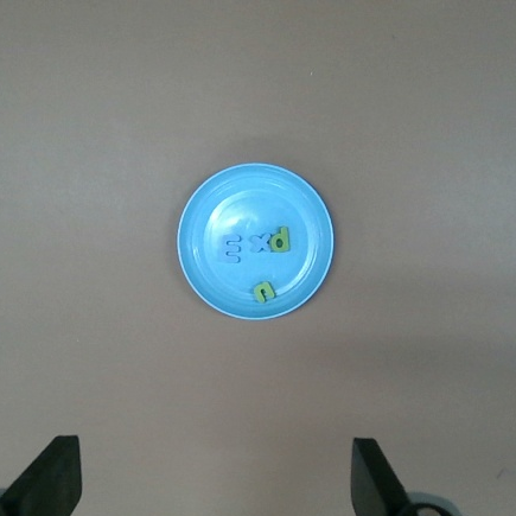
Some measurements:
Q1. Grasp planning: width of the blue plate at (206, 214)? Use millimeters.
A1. ~201 mm

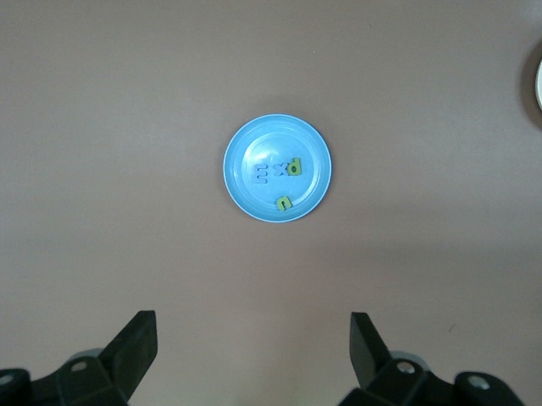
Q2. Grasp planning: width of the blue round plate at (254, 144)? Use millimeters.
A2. ~202 mm

